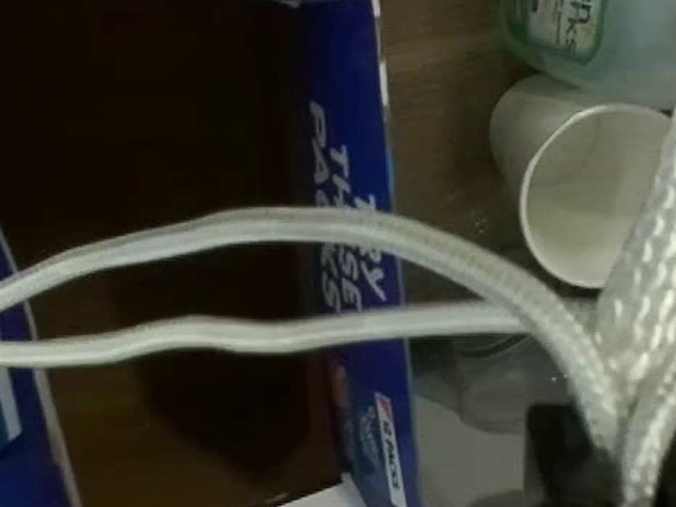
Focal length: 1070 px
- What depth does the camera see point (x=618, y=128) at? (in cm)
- 52 cm
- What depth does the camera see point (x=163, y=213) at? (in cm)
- 55 cm
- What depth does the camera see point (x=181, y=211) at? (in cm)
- 55 cm
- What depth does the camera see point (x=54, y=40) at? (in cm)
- 51 cm
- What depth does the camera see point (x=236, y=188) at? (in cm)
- 55 cm
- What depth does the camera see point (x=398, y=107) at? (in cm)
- 57 cm
